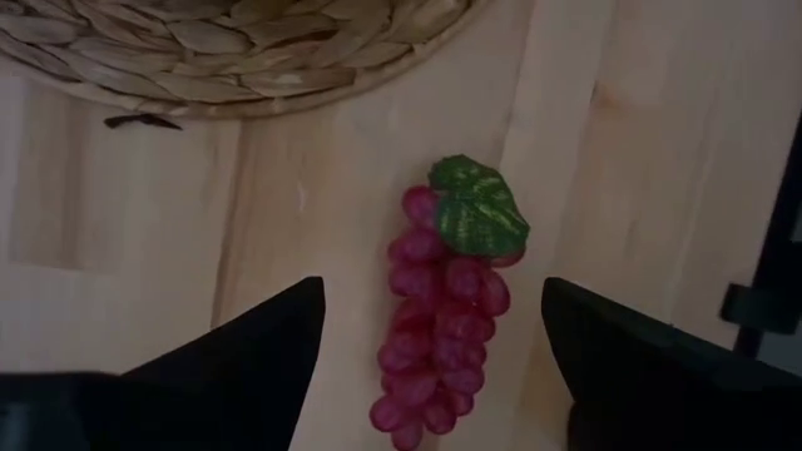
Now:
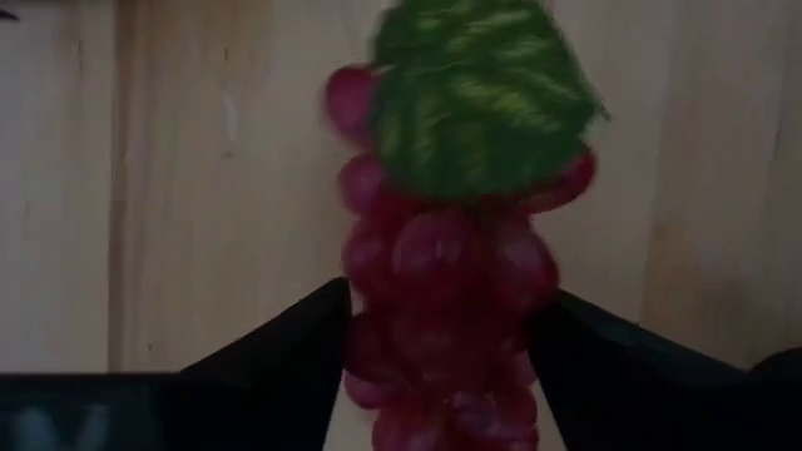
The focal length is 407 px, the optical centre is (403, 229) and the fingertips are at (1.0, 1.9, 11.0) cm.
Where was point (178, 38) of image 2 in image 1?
[275, 148]
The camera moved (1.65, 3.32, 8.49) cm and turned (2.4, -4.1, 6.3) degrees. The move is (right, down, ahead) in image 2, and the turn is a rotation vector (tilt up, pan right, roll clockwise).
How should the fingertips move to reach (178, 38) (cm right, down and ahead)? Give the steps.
Match in image 1: (275, 148)
Lens distortion: small
Without the rotation = (275, 148) rotated by (-2.4, 4.1, -6.3) degrees = (300, 180)
Shift in y = 180 - 38 = 142 px
Pixels from centre = 180 - 229 = -49 px
Depth = (focal length * move down - pixels from centre * move ahead) / shift = (407 * 3.32 - (-49) * 8.49) / 142 = (1351.24 - (-416.01)) / 142 = 1767.25 / 142 = 12.4 cm
Right of the camera = (x - centre x) * depth / focal length = (178 - 403) * 12.4 / 407 = -6.9 cm
Down from the camera = (y - centre y) * depth / focal length = (38 - 229) * 12.4 / 407 = -5.8 cm
From the fingertips = (right, down, depth) - fingertips = (-6.9, -5.8, 12.4) - (1.0, 1.9, 11.0) = (-7.9, -7.7, 1.4) cm
Between the fingers? no
